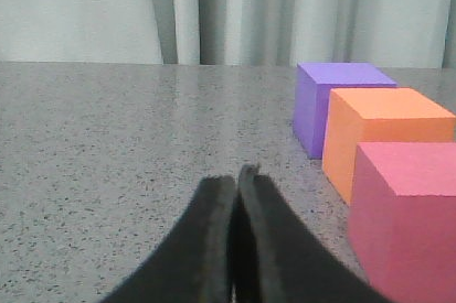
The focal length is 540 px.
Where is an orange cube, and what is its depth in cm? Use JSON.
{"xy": [377, 114], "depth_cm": 32.6}
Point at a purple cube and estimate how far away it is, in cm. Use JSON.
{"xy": [317, 77], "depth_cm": 40.7}
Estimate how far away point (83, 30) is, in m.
0.64
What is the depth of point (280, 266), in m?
0.08
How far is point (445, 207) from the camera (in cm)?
24.0
